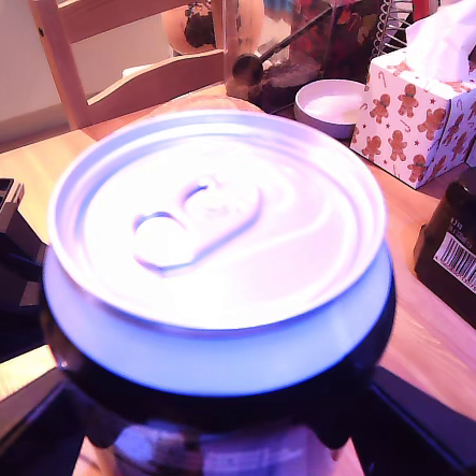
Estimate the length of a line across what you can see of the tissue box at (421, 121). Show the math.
Physical size ≈ 13.9 cm
Endpoints: (361, 107), (475, 135)
Apparent size = √((475 - 361)² + (135 - 107)²) = 117 px
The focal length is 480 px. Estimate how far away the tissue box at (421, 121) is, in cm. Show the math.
Distance = focal length × physical size / apparent size = 480 × 13.9 / 117 = 57.0 cm
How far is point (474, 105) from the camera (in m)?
0.55
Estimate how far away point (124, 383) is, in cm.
7.5
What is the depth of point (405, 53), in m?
0.58
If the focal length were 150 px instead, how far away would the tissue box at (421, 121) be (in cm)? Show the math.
Distance = focal length × physical size / apparent size = 150 × 13.9 / 117 = 17.8 cm
